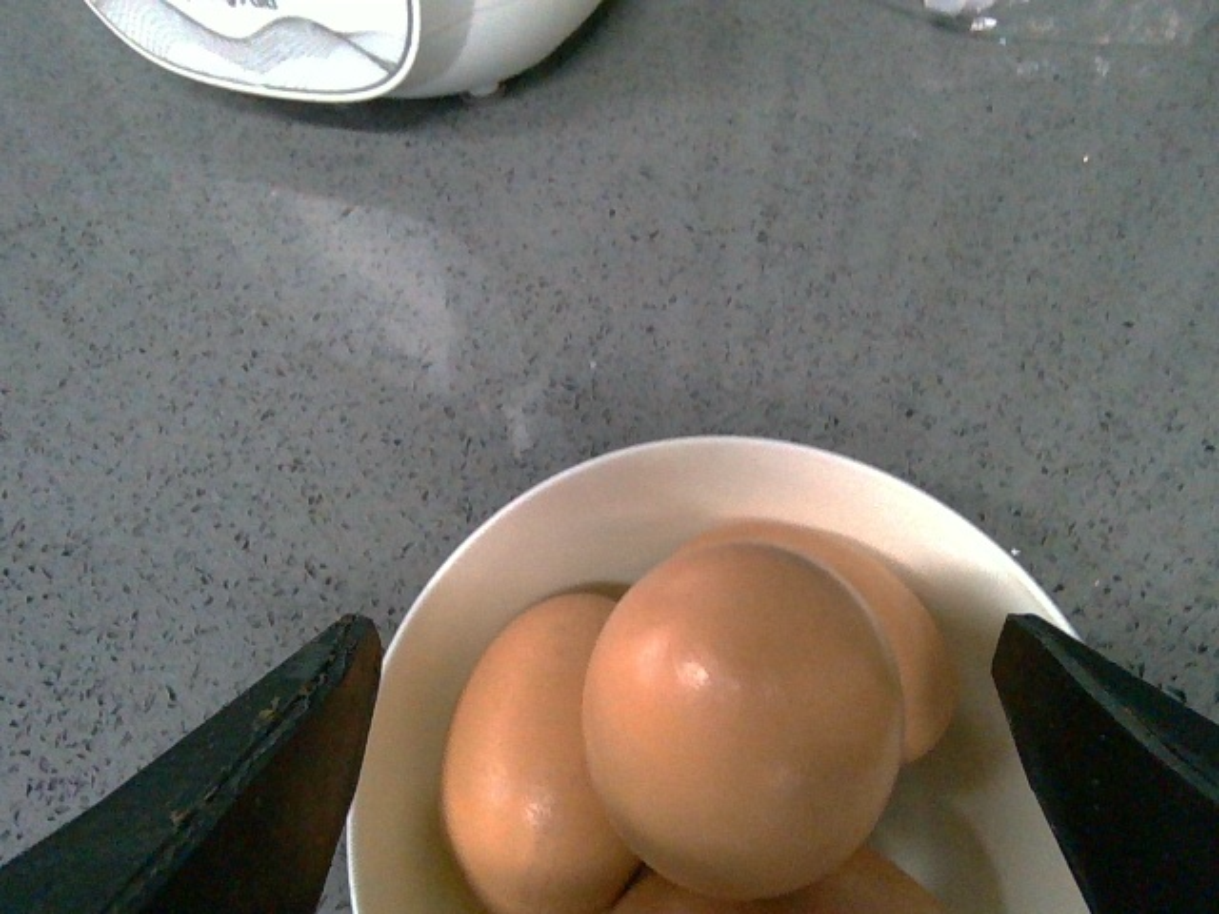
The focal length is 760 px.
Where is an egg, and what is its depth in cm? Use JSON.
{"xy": [743, 694], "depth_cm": 8.7}
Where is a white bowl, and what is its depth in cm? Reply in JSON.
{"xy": [640, 496], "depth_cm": 14.5}
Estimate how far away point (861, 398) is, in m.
0.207
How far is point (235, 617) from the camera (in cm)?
18.6
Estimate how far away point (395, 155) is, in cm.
29.0
